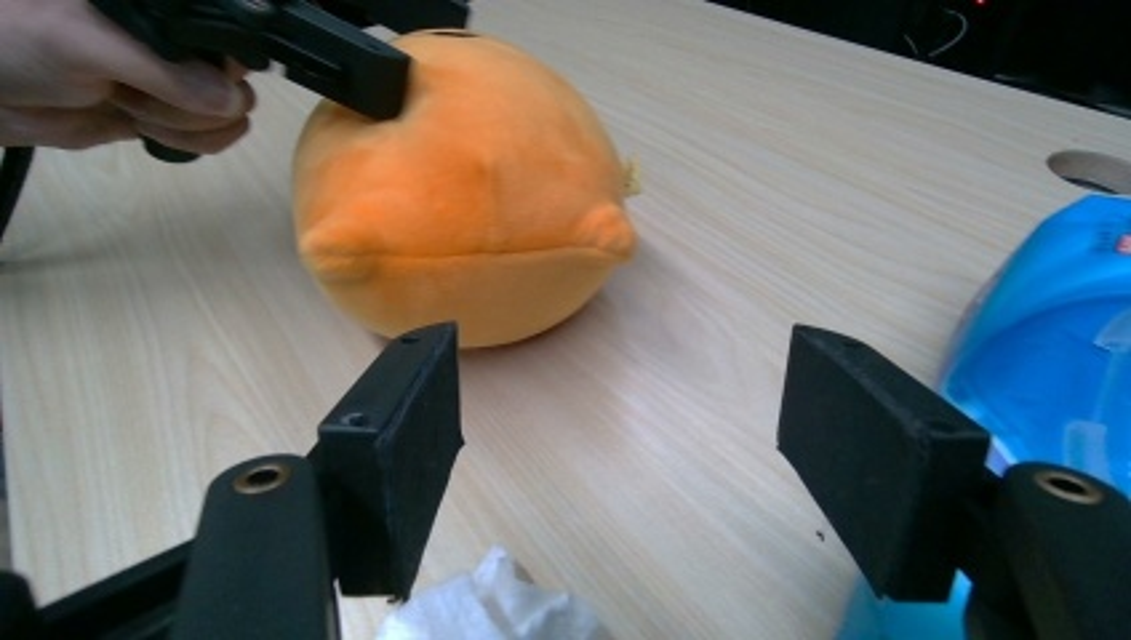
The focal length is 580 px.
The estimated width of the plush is 115 millimeters.
